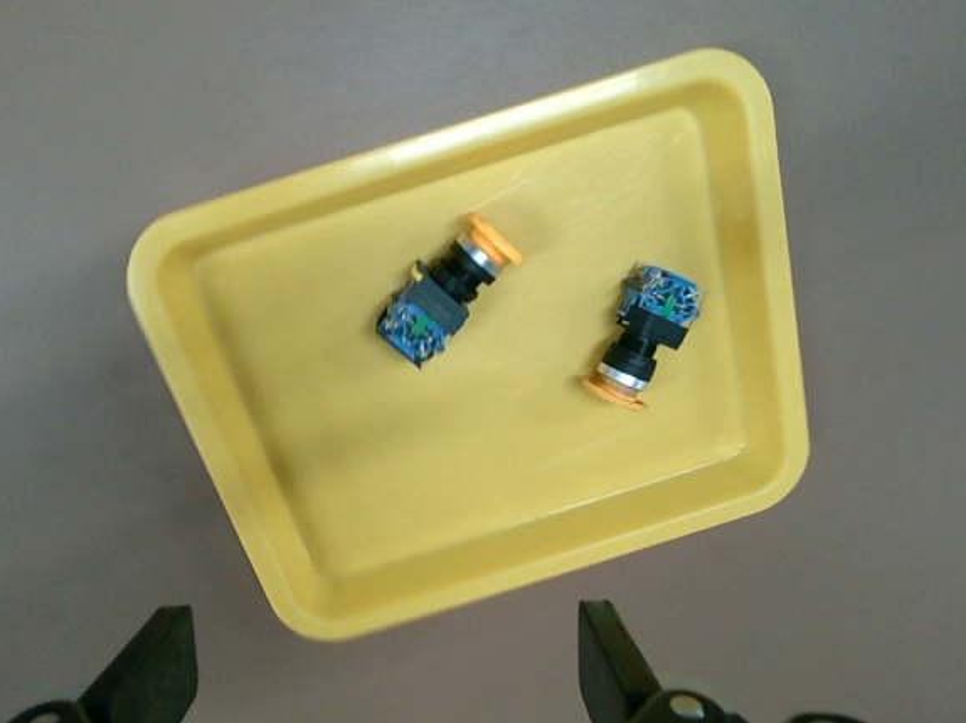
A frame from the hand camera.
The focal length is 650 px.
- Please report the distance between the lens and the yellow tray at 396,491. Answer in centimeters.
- Roughly 39.9 cm
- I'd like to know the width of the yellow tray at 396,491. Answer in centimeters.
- Roughly 33.1 cm
